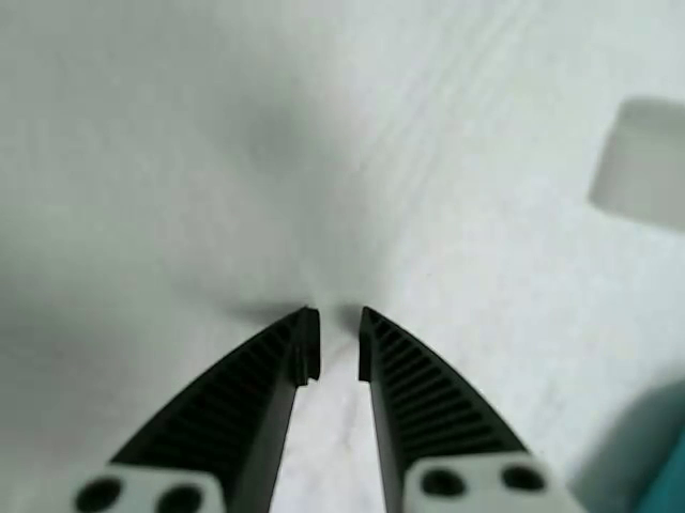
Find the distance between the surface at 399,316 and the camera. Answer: 16.3 cm
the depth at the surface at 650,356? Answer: 17.4 cm
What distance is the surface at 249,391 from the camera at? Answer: 10.1 cm
